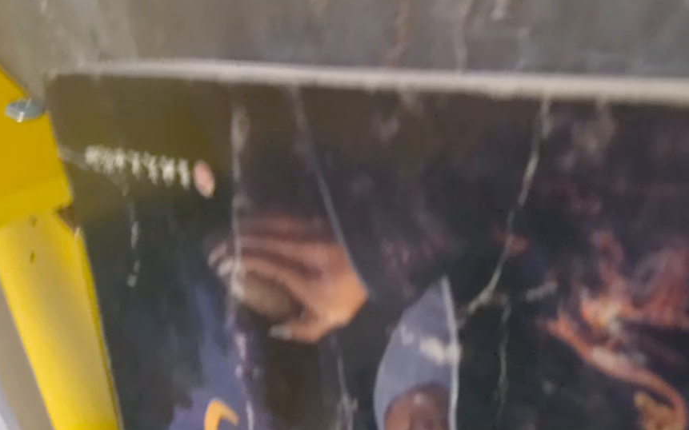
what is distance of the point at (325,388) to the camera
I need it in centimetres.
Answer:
It's about 9.6 centimetres away.
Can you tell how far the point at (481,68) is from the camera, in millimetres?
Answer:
Its depth is about 86 millimetres.
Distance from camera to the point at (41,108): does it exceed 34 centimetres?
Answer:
no
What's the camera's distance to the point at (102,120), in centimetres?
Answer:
About 11.9 centimetres.
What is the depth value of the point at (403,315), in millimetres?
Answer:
Estimated at 79 millimetres.
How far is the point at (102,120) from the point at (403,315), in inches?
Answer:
It's about 2.9 inches.
